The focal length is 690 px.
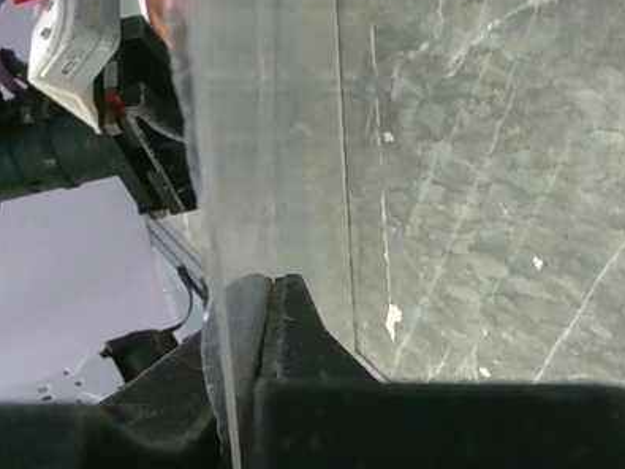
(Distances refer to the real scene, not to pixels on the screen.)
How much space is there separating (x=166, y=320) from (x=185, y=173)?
0.650m

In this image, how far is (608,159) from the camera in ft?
0.877

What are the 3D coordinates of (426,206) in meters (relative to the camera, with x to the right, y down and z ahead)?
(0.063, -0.016, 0.380)

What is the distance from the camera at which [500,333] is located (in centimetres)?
36.7

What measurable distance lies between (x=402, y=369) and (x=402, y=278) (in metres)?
0.078

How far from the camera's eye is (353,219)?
455mm

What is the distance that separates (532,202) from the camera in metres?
0.310

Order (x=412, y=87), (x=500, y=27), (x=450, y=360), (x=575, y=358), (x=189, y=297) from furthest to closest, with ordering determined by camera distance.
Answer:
(x=189, y=297)
(x=450, y=360)
(x=412, y=87)
(x=575, y=358)
(x=500, y=27)

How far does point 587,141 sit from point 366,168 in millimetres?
164

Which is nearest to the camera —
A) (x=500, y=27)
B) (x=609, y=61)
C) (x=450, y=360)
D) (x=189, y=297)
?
(x=609, y=61)

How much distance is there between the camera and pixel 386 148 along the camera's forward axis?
39.2 centimetres

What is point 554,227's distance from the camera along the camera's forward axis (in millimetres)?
305

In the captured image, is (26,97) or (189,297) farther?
(189,297)

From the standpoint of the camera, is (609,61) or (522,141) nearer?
(609,61)

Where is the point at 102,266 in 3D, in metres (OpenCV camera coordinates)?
(-0.285, 0.043, 0.929)

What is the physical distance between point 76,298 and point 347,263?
55.4 cm

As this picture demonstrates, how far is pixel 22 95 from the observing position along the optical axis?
0.388 m

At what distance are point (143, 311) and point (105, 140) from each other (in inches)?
25.61

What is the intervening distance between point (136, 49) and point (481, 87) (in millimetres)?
194

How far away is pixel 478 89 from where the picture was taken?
313mm

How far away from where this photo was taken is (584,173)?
279 millimetres

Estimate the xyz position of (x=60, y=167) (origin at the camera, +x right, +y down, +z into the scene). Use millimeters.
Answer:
(-145, -39, 392)

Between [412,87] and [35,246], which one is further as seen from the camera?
[35,246]
